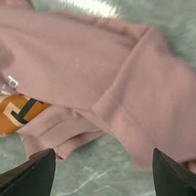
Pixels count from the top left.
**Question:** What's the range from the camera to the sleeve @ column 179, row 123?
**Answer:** 222 millimetres from the camera.

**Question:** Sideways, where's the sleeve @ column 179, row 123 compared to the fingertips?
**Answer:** Best guess: 74 millimetres right.

